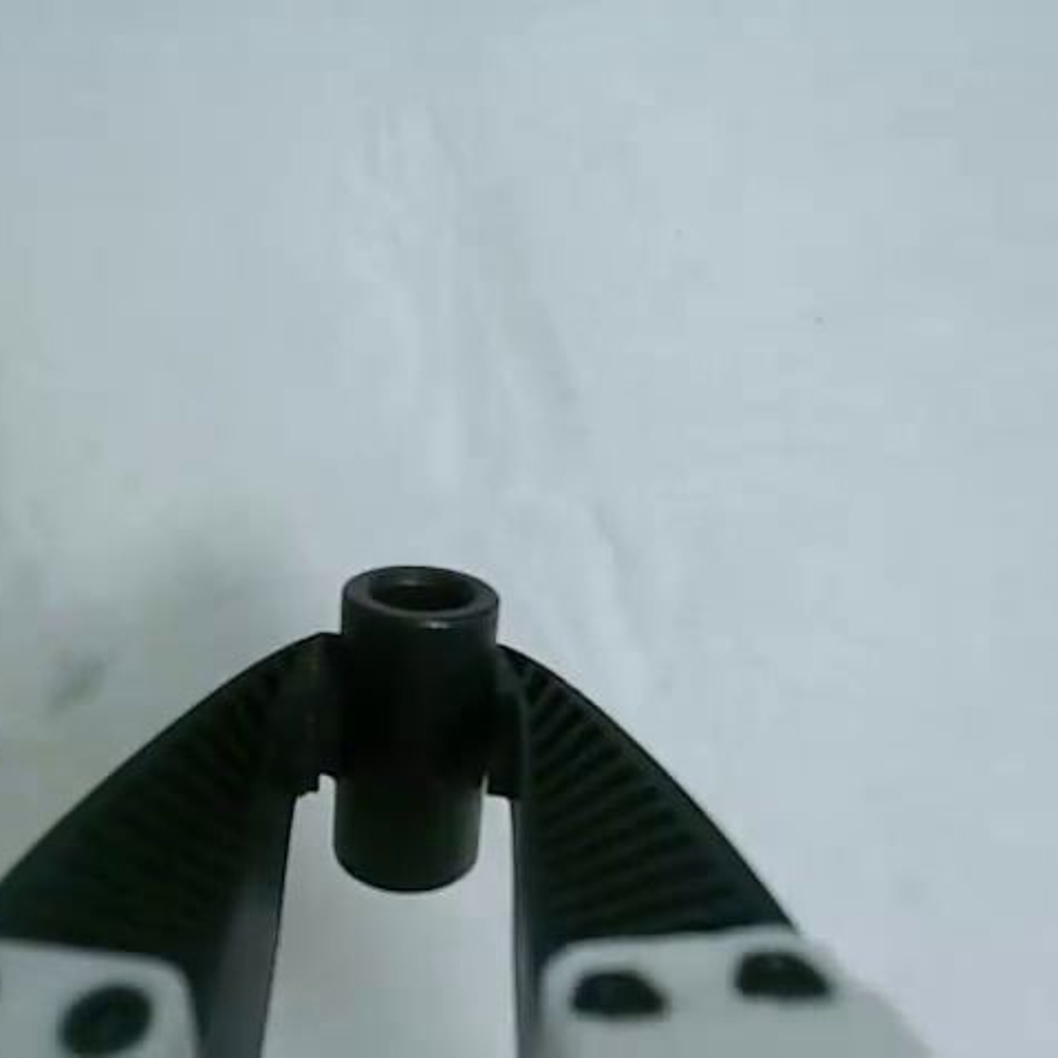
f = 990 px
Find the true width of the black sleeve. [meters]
Around 0.020m.
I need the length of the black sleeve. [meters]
Around 0.043m.
